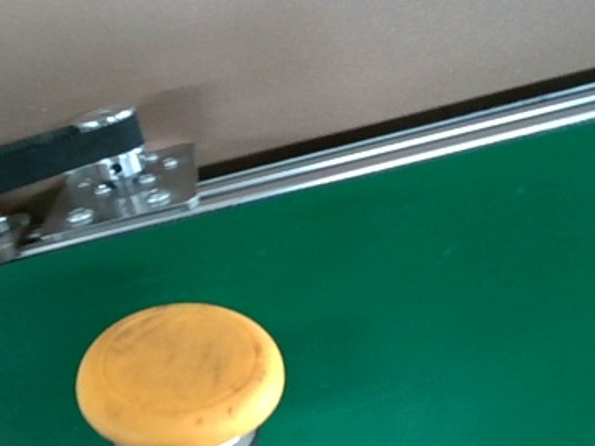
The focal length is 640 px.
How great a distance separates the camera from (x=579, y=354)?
0.755ft

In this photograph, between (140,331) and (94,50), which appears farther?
(94,50)

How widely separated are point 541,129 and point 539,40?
0.081 meters

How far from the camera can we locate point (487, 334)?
220 mm

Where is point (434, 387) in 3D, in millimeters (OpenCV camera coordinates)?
(47, 57, 224)

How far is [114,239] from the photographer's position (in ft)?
0.602

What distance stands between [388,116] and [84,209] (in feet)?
0.413

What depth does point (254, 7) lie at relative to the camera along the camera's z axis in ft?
0.764

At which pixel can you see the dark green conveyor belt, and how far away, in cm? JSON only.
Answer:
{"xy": [445, 300], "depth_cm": 21.2}

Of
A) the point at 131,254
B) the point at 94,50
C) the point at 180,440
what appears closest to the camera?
the point at 180,440

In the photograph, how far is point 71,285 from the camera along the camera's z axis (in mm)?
187

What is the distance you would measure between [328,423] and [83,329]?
0.091 meters

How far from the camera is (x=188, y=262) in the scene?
191mm

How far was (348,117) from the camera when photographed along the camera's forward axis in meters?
0.256

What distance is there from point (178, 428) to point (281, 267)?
3.73 inches

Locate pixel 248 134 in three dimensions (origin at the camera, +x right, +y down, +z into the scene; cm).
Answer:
(-2.0, -3.4, 25.0)

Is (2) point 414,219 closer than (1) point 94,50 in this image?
Yes

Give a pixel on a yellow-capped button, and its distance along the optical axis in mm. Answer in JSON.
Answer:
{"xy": [182, 382], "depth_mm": 113}

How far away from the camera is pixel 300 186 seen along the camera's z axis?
18.9 centimetres
